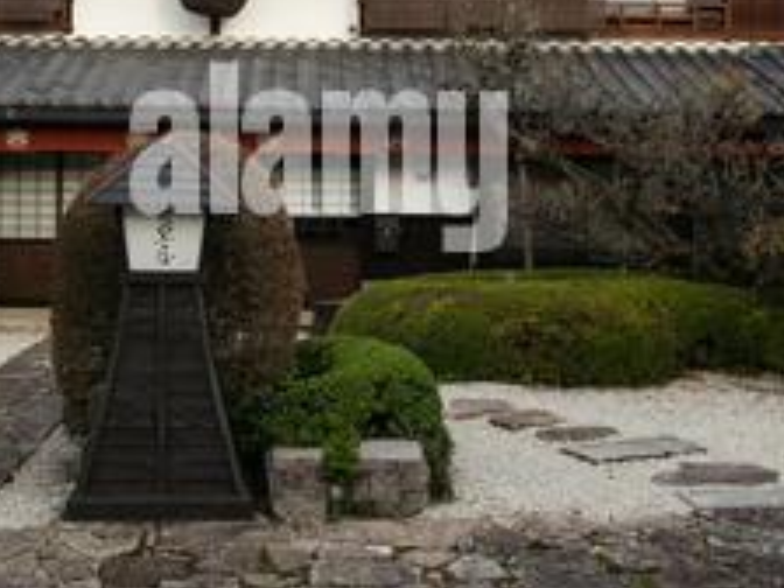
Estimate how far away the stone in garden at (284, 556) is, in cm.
540.6
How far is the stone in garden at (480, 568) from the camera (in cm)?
529.7
